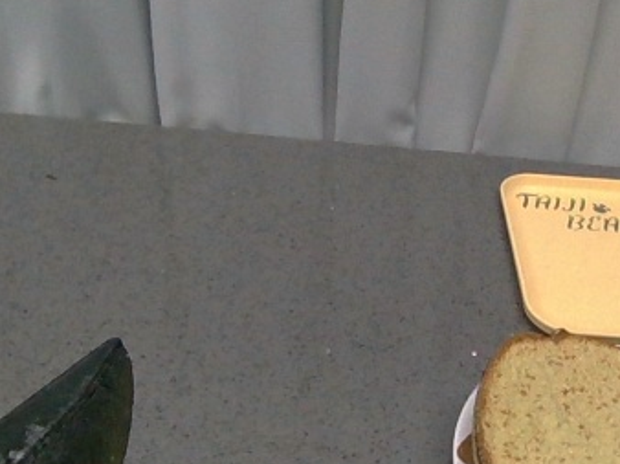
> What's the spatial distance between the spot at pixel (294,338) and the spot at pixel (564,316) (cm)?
approx. 20.1cm
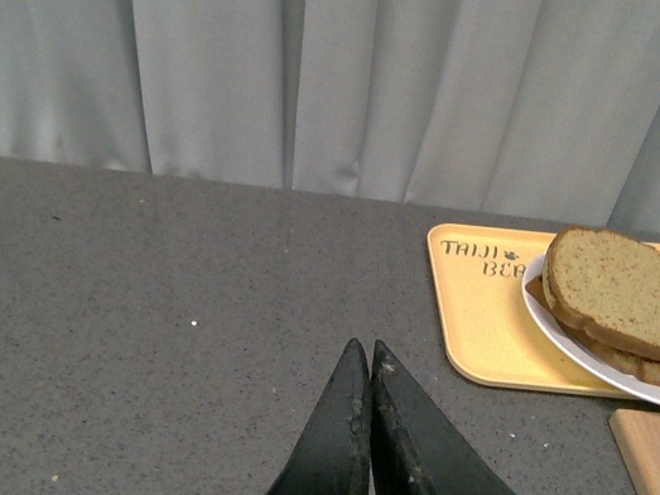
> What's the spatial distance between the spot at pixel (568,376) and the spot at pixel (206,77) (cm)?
approx. 47.8cm
